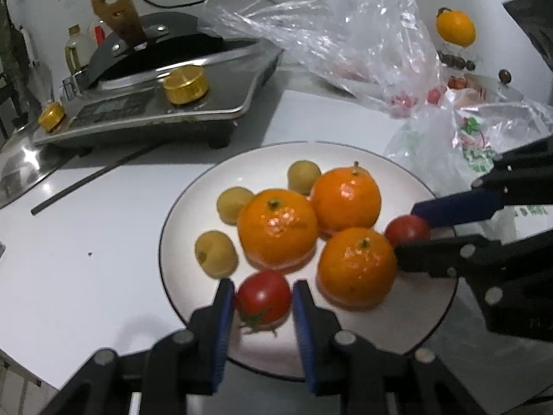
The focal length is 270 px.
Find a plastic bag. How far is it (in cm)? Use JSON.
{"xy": [364, 39], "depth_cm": 28.1}
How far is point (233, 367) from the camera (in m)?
0.120
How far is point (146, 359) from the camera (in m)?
0.068
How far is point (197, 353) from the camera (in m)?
0.074
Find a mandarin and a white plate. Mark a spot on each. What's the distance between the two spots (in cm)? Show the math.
Mandarin: at (278, 224), depth ~ 12.9 cm
White plate: at (409, 314), depth ~ 11.5 cm
Gap across the image ~ 8.2 cm
Depth gap = 12.9 - 11.5 = 1.4 cm
Distance = sqrt(gap across the image**2 + depth gap**2) = sqrt(8.2**2 + 1.4**2) = 8.3 cm
